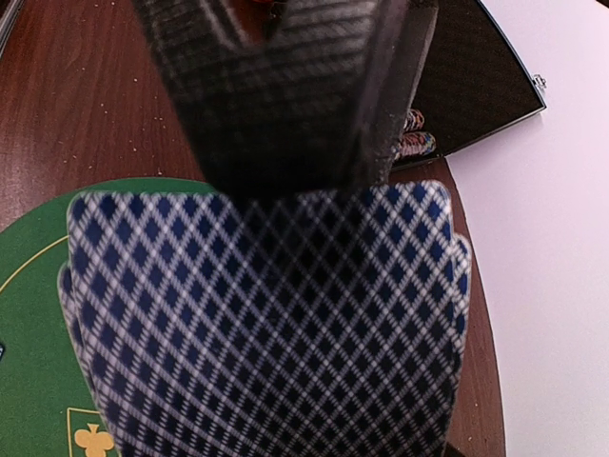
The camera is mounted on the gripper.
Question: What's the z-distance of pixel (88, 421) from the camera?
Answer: I'd estimate 17.7 cm.

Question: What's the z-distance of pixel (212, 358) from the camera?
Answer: I'd estimate 4.4 cm.

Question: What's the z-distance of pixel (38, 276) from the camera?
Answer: I'd estimate 19.0 cm.

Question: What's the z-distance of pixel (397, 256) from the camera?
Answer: I'd estimate 4.5 cm.

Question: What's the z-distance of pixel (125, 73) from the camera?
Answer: I'd estimate 27.9 cm.

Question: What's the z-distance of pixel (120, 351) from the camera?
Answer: I'd estimate 4.1 cm.

